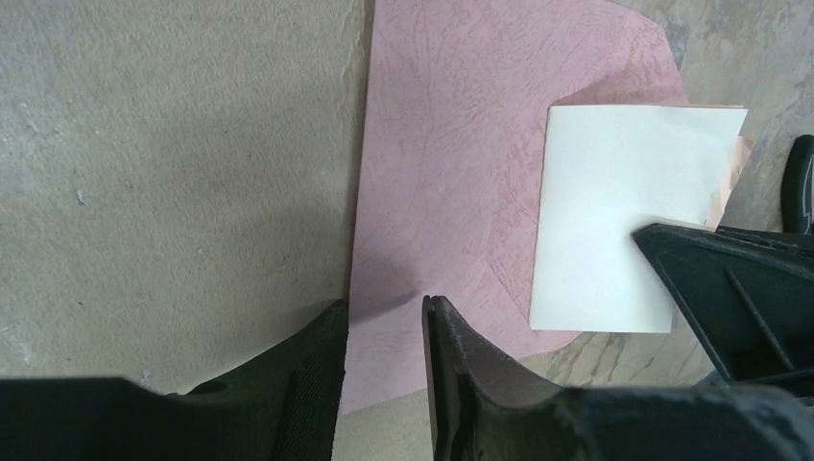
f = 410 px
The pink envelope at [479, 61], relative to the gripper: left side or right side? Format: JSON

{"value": "right"}

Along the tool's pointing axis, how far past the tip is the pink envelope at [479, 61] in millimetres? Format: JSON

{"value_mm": 58}

